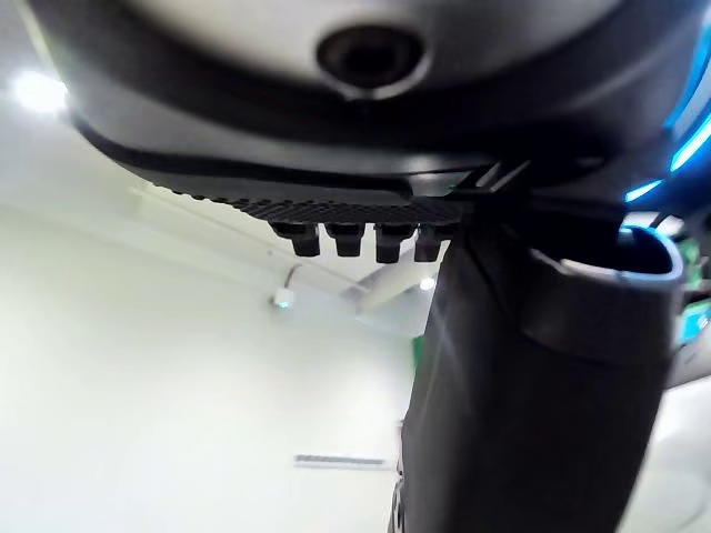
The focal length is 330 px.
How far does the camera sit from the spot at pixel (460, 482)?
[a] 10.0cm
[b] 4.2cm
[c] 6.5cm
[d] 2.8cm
[c] 6.5cm
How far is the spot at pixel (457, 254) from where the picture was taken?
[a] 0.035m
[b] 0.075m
[b] 0.075m
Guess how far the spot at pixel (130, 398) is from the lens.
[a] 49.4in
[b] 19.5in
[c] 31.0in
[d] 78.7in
[a] 49.4in
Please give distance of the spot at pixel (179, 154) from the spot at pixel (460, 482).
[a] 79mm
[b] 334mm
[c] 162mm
[a] 79mm
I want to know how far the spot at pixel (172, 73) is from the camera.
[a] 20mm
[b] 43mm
[b] 43mm
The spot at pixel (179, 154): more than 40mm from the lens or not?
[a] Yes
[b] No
[a] Yes
